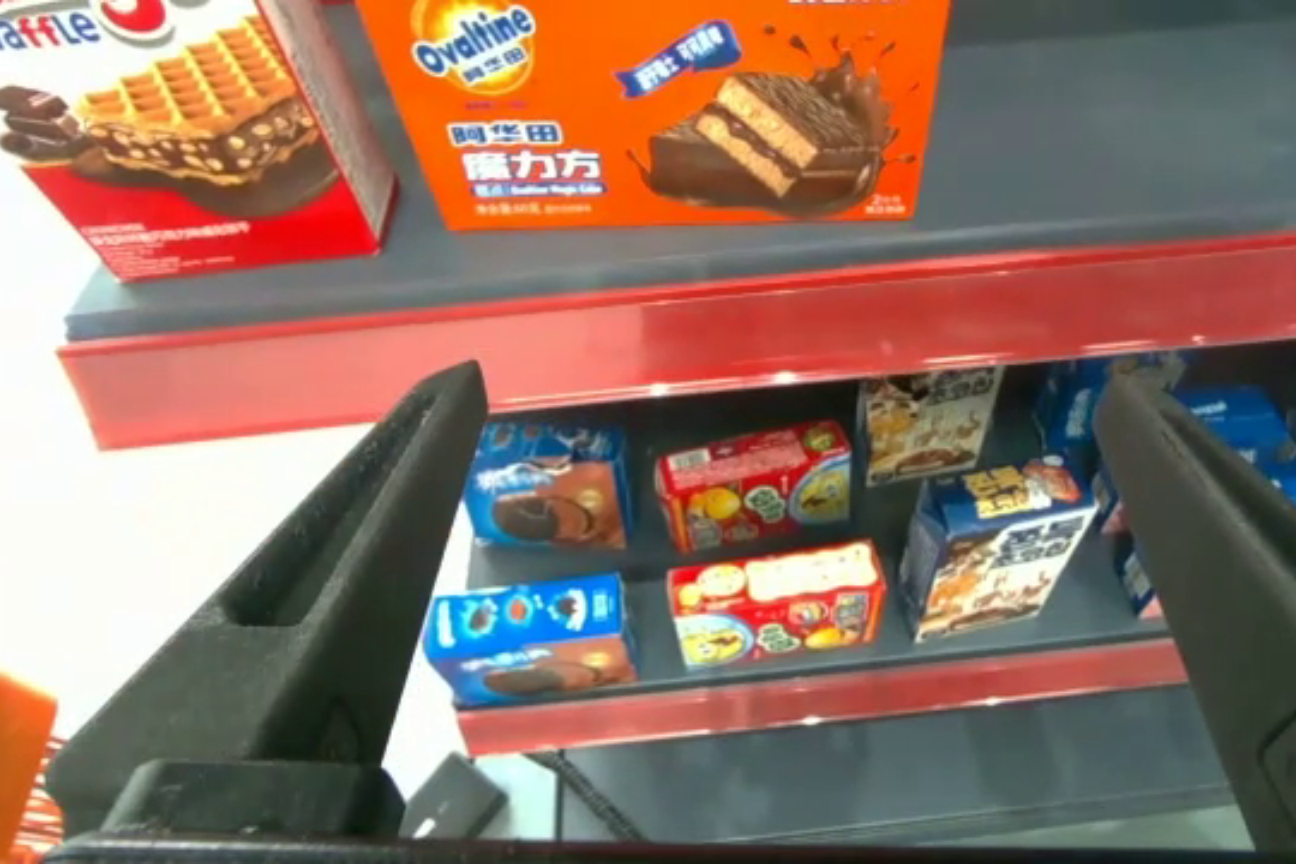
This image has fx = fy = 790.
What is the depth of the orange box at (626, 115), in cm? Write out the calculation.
Physical size: about 16.8 cm
Opposite edges: (402, 115), (930, 115)
Apparent size = 930 - 402 = 528 px
Distance from the camera = focal length * physical size / apparent size = 790 * 16.8 / 528 = 25.1 cm
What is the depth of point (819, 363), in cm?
28.4
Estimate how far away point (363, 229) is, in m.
0.273
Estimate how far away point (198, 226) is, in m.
0.263
